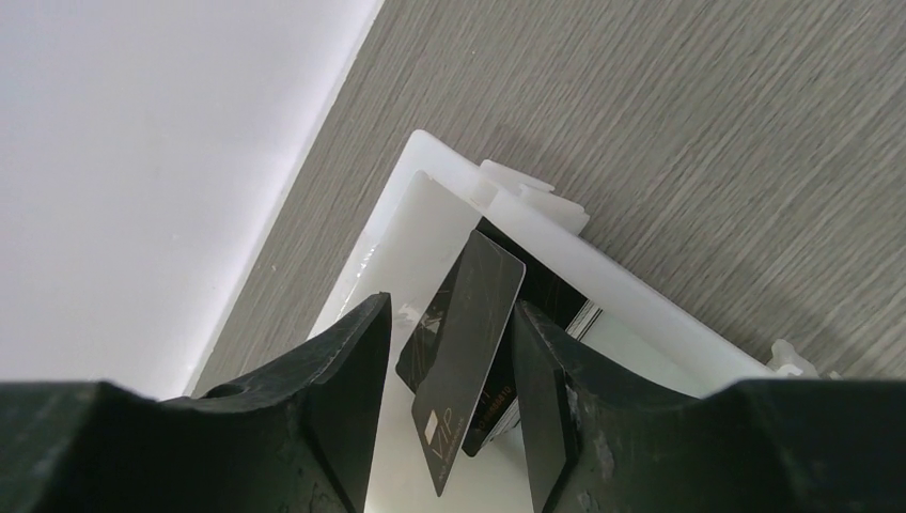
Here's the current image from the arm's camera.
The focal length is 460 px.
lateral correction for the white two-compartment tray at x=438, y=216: left by 0.3 centimeters
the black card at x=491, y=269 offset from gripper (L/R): right by 1.7 centimeters
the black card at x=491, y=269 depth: 17.7 centimeters
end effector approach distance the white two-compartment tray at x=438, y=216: 3.5 centimeters
